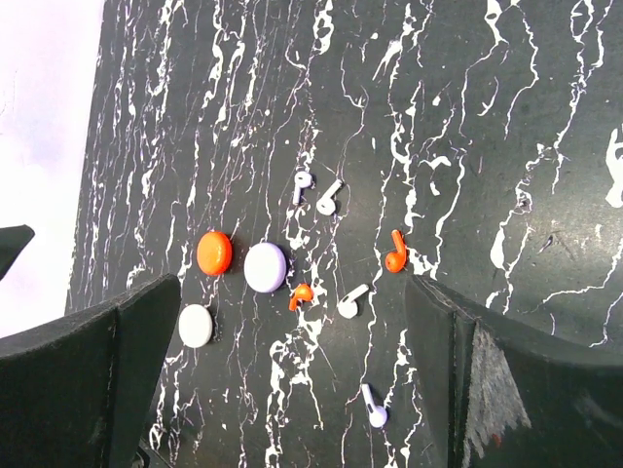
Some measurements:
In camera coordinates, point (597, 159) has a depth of 8.9in.
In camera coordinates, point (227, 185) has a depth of 17.6in.
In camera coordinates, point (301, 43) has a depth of 15.2in.
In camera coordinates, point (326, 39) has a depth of 14.4in.
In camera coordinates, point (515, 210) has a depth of 9.9in.
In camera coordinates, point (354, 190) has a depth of 13.2in.
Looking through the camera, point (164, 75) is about 22.0in away.
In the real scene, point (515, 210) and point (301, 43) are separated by 10.5in, point to point.
